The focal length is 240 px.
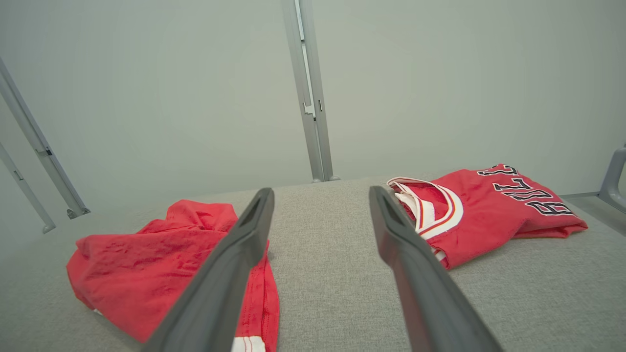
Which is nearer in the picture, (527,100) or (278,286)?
(278,286)

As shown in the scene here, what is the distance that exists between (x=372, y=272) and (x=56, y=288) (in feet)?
1.462

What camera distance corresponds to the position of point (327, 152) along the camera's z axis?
80.7 cm

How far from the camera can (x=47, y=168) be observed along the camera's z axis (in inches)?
34.51

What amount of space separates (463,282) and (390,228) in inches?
9.10

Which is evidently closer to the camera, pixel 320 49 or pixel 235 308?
pixel 235 308

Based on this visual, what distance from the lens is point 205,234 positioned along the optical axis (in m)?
0.277

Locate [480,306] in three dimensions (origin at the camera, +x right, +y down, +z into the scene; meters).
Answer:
(0.161, 0.124, 0.221)

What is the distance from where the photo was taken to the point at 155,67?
0.721 metres

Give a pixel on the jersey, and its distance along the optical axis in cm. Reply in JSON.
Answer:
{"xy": [488, 209], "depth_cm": 29.9}

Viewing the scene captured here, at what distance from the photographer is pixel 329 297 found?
0.831 feet

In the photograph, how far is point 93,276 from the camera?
0.242 m

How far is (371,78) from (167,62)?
61.4cm

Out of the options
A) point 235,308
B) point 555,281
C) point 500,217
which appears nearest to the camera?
point 235,308

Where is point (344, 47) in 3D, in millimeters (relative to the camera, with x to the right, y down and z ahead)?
(95, -365, 673)

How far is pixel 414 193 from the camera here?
371 millimetres

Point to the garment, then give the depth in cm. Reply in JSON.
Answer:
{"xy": [146, 264], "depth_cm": 25.6}

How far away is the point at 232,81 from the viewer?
725 mm

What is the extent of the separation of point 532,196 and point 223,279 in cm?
40.4
